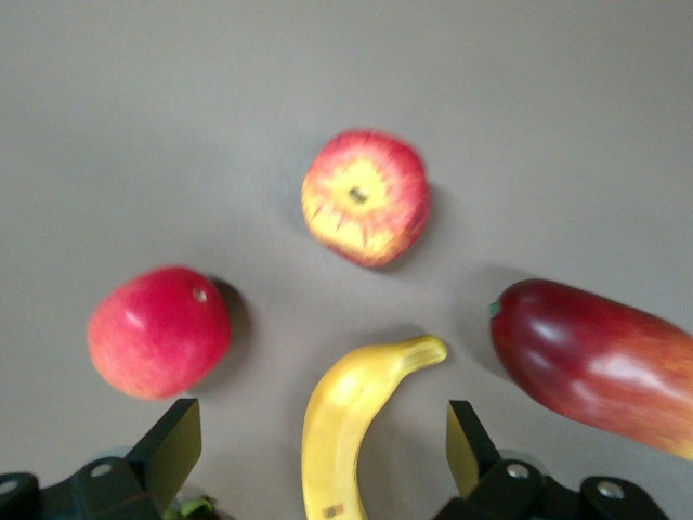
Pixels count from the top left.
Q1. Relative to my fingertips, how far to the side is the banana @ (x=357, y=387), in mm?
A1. 15 millimeters right

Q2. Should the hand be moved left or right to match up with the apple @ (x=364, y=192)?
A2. right

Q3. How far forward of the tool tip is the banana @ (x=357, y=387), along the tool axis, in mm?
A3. approximately 68 millimeters

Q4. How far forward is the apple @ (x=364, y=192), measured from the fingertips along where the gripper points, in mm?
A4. approximately 54 millimeters

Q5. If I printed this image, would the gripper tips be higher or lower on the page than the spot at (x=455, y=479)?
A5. higher

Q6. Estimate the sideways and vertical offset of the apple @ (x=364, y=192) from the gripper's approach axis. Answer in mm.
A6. 17 millimeters right, 94 millimeters up

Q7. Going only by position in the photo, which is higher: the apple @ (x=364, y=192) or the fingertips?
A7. the apple @ (x=364, y=192)

